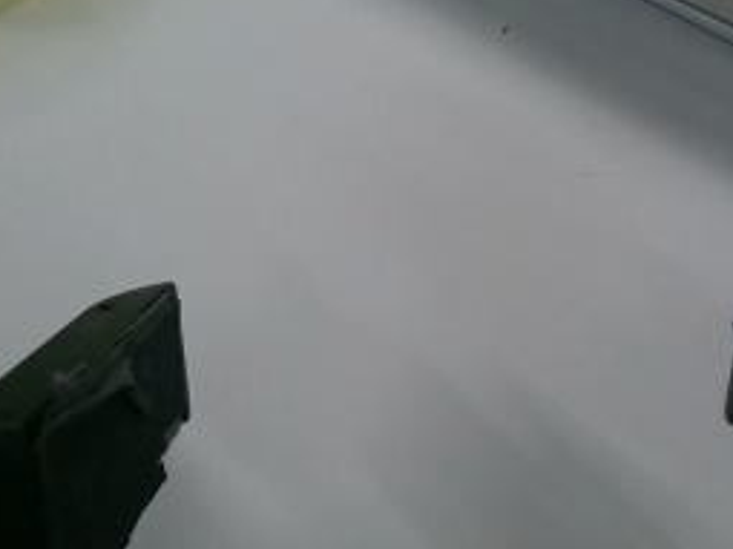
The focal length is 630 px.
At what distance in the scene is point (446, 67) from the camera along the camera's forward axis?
0.194 meters

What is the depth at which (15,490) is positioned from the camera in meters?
0.062

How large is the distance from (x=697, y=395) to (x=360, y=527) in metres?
0.080

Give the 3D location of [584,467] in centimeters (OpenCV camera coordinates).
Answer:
(4.7, 4.1, 13.2)

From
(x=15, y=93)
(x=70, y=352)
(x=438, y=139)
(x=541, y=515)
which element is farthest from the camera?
(x=15, y=93)

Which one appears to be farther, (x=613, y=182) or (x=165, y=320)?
(x=613, y=182)

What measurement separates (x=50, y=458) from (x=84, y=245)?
0.123 m

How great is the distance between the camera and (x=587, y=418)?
137 millimetres

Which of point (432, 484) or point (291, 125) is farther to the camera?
point (291, 125)

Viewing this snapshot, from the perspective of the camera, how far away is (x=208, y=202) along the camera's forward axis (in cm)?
17.8

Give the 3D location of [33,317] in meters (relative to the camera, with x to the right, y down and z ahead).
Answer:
(-0.086, 0.011, 0.166)

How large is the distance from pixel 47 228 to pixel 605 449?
0.515ft

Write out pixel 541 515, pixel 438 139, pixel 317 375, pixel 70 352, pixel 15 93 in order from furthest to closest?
pixel 15 93
pixel 438 139
pixel 317 375
pixel 541 515
pixel 70 352

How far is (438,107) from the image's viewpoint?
7.34 inches

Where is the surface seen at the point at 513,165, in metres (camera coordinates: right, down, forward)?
(0.041, -0.031, 0.173)

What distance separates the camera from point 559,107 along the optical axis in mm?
181

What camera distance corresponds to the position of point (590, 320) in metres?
0.148

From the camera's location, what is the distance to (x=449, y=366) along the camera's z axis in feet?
0.480

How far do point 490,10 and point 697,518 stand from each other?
0.533 feet

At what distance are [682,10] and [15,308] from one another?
0.698ft

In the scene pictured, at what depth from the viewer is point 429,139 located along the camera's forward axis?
181mm

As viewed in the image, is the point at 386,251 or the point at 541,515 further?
the point at 386,251

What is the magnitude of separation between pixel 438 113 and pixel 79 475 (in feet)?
0.478
